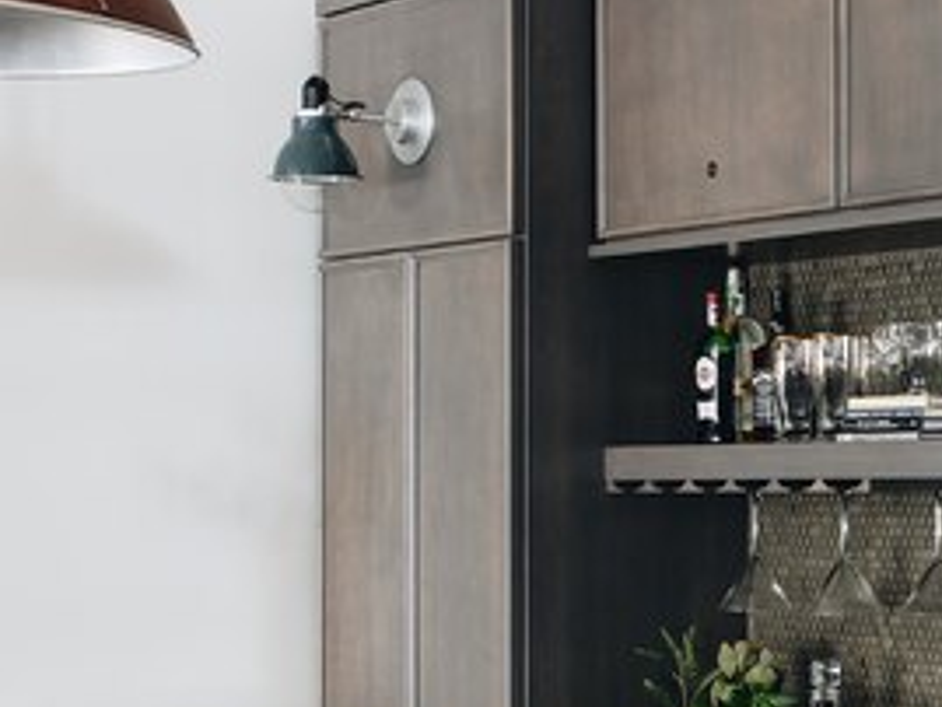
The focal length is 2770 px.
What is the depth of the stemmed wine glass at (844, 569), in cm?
486.7
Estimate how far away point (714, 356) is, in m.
5.10
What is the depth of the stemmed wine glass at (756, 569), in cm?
525.0
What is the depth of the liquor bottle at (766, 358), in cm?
497.3
